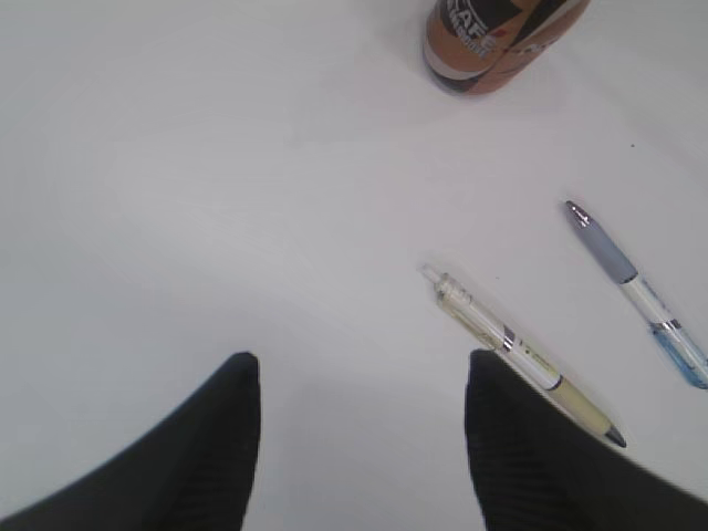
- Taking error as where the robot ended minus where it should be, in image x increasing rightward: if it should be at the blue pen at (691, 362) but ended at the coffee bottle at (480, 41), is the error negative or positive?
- negative
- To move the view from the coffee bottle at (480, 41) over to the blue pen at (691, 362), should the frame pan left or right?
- right
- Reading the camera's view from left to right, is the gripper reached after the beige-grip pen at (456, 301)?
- no
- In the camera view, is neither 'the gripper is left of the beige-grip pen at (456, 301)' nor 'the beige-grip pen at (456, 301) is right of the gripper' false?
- yes
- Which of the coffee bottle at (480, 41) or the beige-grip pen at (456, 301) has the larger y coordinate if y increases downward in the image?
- the beige-grip pen
